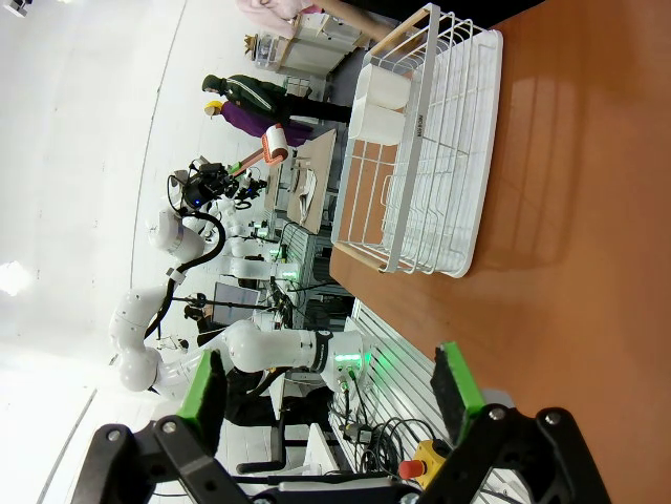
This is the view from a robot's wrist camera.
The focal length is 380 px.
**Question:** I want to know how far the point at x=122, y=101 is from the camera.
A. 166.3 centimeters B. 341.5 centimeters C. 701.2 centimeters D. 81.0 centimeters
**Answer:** B

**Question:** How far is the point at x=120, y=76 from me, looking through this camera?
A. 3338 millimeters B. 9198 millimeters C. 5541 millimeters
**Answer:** A

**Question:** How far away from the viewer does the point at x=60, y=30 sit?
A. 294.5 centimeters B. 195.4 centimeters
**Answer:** A

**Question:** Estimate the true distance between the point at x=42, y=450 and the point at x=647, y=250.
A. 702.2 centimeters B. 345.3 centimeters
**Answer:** B

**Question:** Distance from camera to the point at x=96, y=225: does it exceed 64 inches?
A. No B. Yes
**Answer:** B

